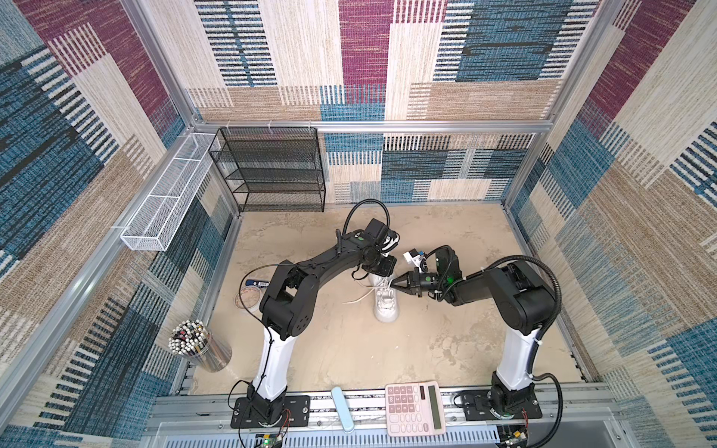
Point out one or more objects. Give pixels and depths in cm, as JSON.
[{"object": "pink calculator", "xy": [421, 402], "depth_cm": 74.0}]
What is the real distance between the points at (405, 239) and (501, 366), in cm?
55.8
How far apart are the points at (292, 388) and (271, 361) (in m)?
0.260
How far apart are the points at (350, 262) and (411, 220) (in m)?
0.580
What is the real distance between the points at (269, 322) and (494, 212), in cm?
101.3
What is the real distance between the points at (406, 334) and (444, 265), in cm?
24.9
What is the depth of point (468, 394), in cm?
75.3
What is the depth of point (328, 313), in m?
0.927
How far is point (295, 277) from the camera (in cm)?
57.7
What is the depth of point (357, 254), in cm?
68.4
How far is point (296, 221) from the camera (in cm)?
117.7
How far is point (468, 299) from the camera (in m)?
0.726
